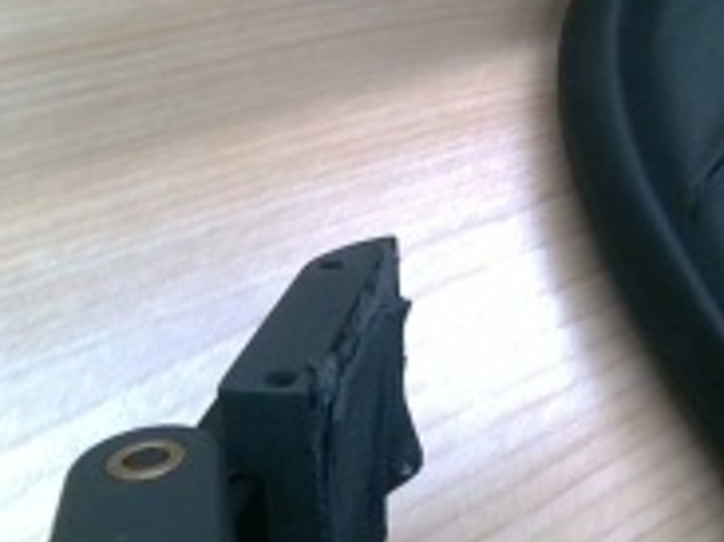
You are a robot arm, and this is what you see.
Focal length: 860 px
Could you estimate how far the surface at (85, 215) is from the camera? 0.166 metres
The surface at (571, 512) — depth? 0.153 metres
Out of the surface at (393, 61) and the surface at (658, 437), which is closer in? The surface at (658, 437)
is the surface at (37, 247) further away than 0.3 metres from cam No
From where this photo was taken, how far away is the surface at (642, 354)? 0.167 metres
How far from the camera would you say the surface at (631, 425) is? 0.161 metres
Determine the distance from the surface at (658, 437) to the surface at (571, 512). 0.024 metres
